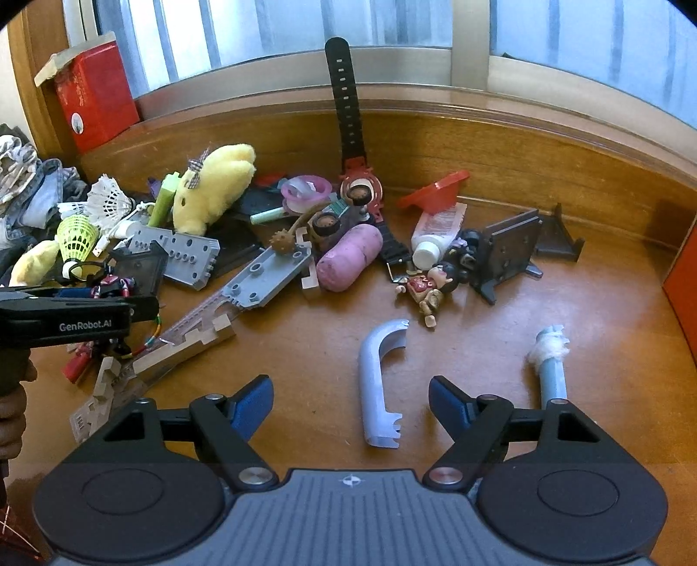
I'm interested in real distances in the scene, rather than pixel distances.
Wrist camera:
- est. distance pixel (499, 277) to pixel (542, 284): 4 centimeters
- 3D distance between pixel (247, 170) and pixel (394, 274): 15 centimeters
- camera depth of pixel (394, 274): 24 centimeters
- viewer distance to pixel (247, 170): 25 centimeters
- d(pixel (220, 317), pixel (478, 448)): 18 centimeters
